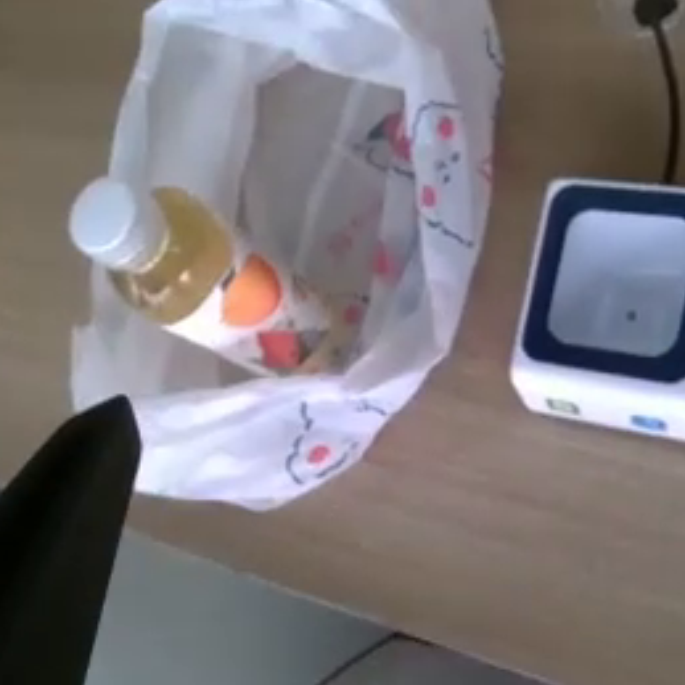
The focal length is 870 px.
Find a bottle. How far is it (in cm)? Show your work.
Location: (207, 286)
Edges: (169, 328), (240, 239)
Apparent size = sqrt((240 - 169)**2 + (328 - 239)**2) = 114 px
Physical size ~ 5.7 cm
Depth = focal length * physical size / apparent size = 870 * 5.7 / 114 = 43.5 cm
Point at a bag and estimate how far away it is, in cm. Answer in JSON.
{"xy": [313, 96], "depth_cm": 56.3}
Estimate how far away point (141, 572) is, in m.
1.440
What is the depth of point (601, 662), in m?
0.449
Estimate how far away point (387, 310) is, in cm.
51.0
